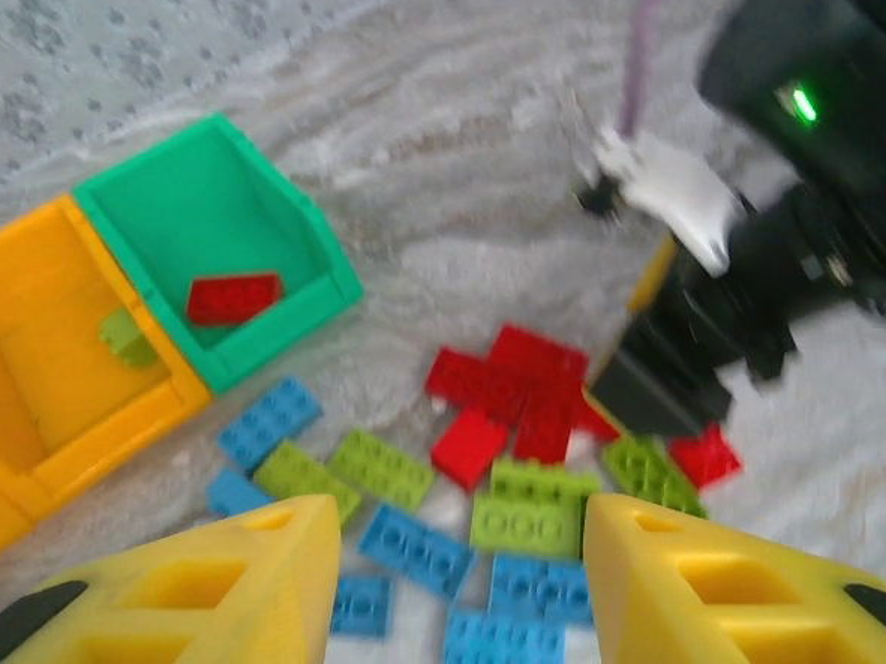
Going 10 centimeters along the direction the fingers point: short of the blue lego at pixel (363, 604) still? Answer yes or no.
yes
How far away from the viewer does the red lego at pixel (221, 300) sit (cm)?
~42.2 centimeters
Should the end effector go left or right so it's aligned with the blue lego at pixel (363, 604)?
left
I need to point straight at the blue brick at pixel (401, 543). How much left/right, how much up/down (cm)?
3.3 centimeters to the left / 19.6 centimeters down
